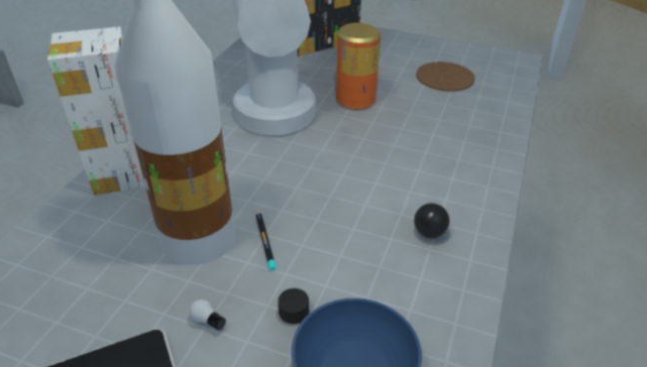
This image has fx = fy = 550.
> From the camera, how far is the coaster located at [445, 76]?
975 millimetres.
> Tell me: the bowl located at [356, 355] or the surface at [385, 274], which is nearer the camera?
The bowl located at [356, 355].
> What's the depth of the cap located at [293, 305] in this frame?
561 millimetres.
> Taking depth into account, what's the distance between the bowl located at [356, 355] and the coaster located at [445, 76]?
596 millimetres.
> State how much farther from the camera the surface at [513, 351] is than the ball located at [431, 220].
845 millimetres.
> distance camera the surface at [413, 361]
503 millimetres.
